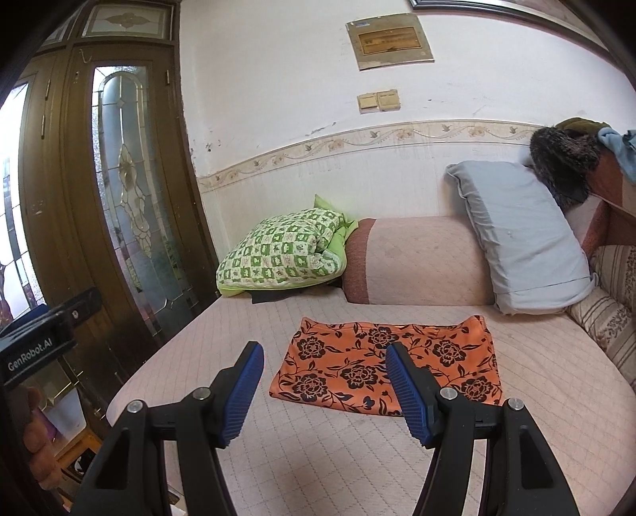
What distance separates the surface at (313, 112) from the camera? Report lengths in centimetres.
89.9 cm
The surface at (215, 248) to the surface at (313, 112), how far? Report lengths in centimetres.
92.4 cm
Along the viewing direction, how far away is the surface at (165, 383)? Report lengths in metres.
0.531 m
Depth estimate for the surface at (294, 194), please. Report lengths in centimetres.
110.5 cm
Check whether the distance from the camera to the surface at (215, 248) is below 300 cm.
yes
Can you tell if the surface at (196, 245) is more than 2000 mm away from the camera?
no
